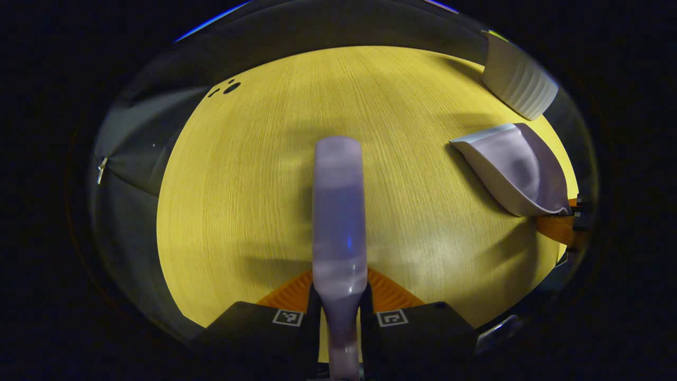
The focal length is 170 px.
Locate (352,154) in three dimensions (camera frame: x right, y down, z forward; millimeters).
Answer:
(10, -34, 124)

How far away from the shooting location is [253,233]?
15.0 cm

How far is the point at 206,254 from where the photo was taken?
0.148m

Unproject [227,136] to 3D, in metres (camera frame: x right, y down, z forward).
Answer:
(-0.166, -0.097, 0.200)

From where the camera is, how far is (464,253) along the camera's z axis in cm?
11.8

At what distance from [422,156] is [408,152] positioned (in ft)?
0.050

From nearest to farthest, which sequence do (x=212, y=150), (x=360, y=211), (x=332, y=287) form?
(x=332, y=287)
(x=360, y=211)
(x=212, y=150)

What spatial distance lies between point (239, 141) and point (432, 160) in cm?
23.8

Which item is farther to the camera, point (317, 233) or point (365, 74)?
point (365, 74)

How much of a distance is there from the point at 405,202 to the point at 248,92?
339 millimetres

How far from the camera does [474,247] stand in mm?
117

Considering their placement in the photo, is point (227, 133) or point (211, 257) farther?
point (227, 133)

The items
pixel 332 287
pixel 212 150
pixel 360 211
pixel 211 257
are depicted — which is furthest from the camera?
pixel 212 150

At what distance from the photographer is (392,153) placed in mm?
159

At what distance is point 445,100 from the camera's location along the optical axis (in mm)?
175

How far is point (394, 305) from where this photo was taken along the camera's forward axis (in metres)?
0.076

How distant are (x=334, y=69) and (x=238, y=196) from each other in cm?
28.1

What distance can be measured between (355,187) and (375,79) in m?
0.218

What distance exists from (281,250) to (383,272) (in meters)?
0.094

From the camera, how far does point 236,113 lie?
21.7 centimetres

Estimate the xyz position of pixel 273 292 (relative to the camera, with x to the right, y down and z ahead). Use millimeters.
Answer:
(-44, 75, 89)

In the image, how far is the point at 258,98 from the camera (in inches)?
8.69

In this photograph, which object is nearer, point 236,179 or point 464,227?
point 464,227
